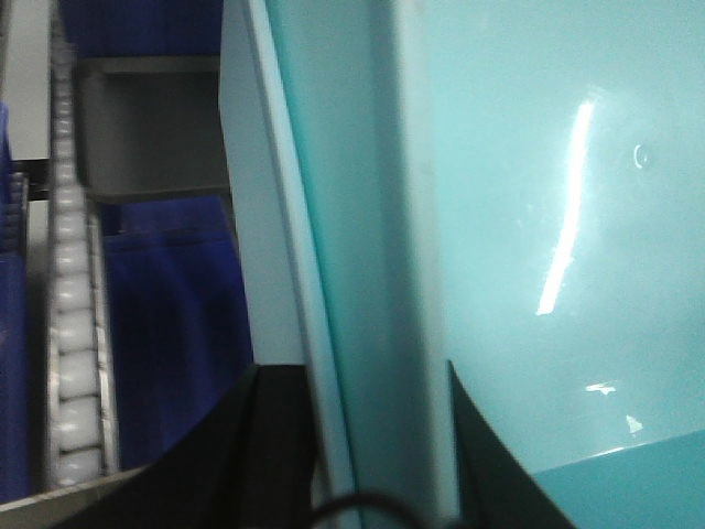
<question>i need the depth for pixel (578, 58)</question>
<answer>About 210 millimetres.</answer>
<question>Estimate the distance between the camera and the rollers at pixel (73, 331).</question>
<answer>412 millimetres or so.</answer>
<question>Which of these is closer to the viewer: pixel (369, 270) or the bin wall at pixel (529, 277)?</question>
<answer>Pixel (369, 270) is closest.</answer>
<question>I'd like the distance from the camera to pixel (246, 423).</question>
<answer>90 millimetres, roughly.</answer>
